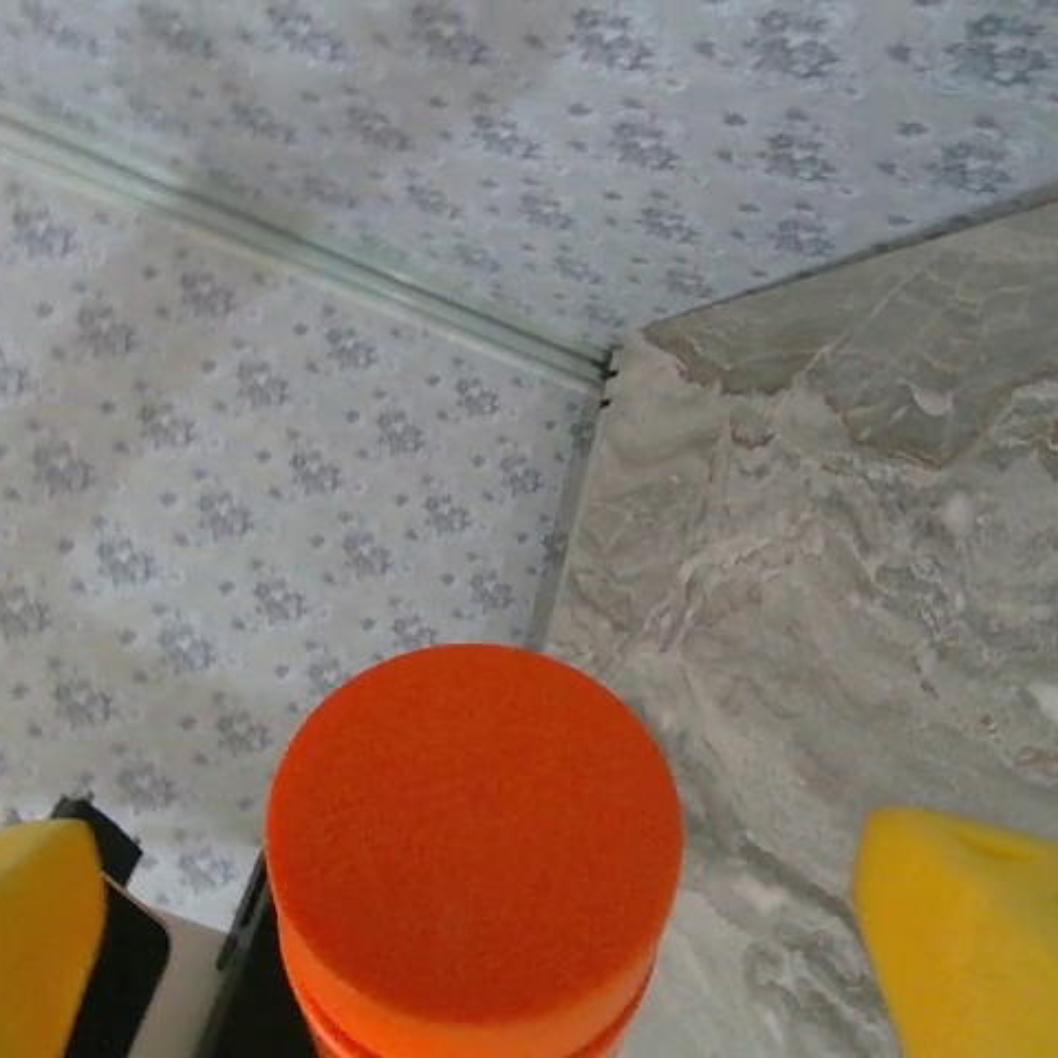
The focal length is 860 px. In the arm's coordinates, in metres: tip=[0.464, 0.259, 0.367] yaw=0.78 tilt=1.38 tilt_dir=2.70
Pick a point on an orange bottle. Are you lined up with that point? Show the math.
Orange bottle: pixel (472, 847)
Going straight down, the gripper lands at: (477, 855)
Error right in the picture ≈ -0.001 m
Error up in the picture ≈ 0.001 m
Picture right, in the arm's axes = (cos(yaw), sin(yaw)) = (cos(0.78), sin(0.78)) = (0.711, 0.703)
Picture up, in the arm's axes = (-sin(yaw), cos(yaw)) = (-0.703, 0.711)
Move = error right × picture right + error up × picture up = -0.001 × (0.711, 0.703) + 0.001 × (-0.703, 0.711) = (-0.001, 0.000) m
New position = tip + move = (0.464, 0.259) + (-0.001, 0.000) = (0.463, 0.259) m
Length of the move = √((-0.001)² + 0.000²) = 0.001 m
Lined up (within 0.02 m)? 0.001 < 0.02, so yes
